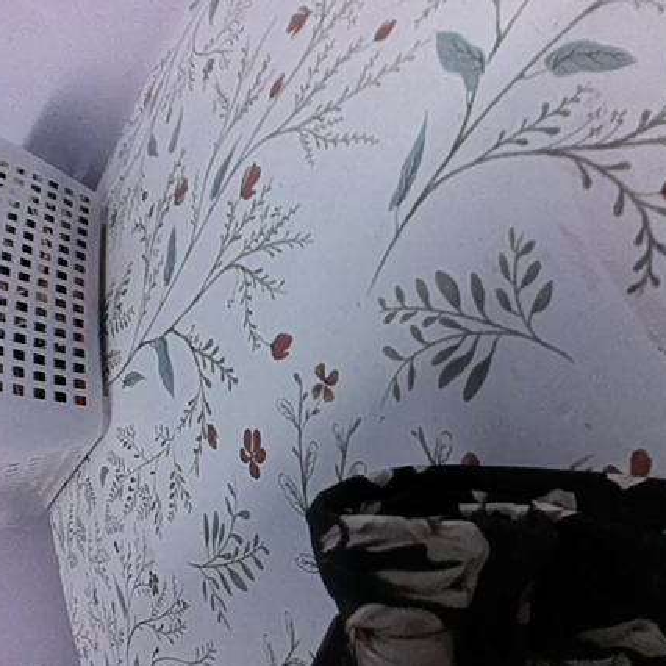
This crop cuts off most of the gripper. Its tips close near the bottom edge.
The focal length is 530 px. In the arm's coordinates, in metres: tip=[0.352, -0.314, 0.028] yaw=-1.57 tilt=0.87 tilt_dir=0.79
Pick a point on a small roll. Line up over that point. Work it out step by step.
Small roll: pixel (443, 594)
Where the gripper would land: (481, 604)
Gap right in the picture ≈ 0.019 m (as if seen from straight overhead; perspective puts the point's pixel left of the landing spot)
Gap up in the picture ≈ 0.016 m
Picture right, in the arm's axes = (cos(yaw), sin(yaw)) = (cos(-1.57), sin(-1.57)) = (0.001, -1.000)
Picture up, in the arm's axes = (-sin(yaw), cos(yaw)) = (1.000, 0.001)
Move = gap right × picture right + gap up × picture up = 0.019 × (0.001, -1.000) + 0.016 × (1.000, 0.001) = (0.016, -0.019) m
New position = tip + move = (0.352, -0.314) + (0.016, -0.019) = (0.368, -0.333) m
Distance to move = √(0.016² + (-0.019)²) = 0.025 m
Lined up before moving (within 0.02 m)? 0.025 ≥ 0.02, so no
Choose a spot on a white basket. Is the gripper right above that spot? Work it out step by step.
White basket: pixel (27, 329)
Where the gripper would land: (481, 604)
Gap right in the picture ≈ -0.264 m
Gap up in the picture ≈ 0.095 m
Picture right, in the arm's axes = (cos(yaw), sin(yaw)) = (cos(-1.57), sin(-1.57)) = (0.001, -1.000)
Picture up, in the arm's axes = (-sin(yaw), cos(yaw)) = (1.000, 0.001)
Move = gap right × picture right + gap up × picture up = -0.264 × (0.001, -1.000) + 0.095 × (1.000, 0.001) = (0.095, 0.264) m
New position = tip + move = (0.352, -0.314) + (0.095, 0.264) = (0.447, -0.050) m
Distance to move = √(0.095² + 0.264²) = 0.281 m
Lined up (within 0.02 m)? 0.281 ≥ 0.02, so no
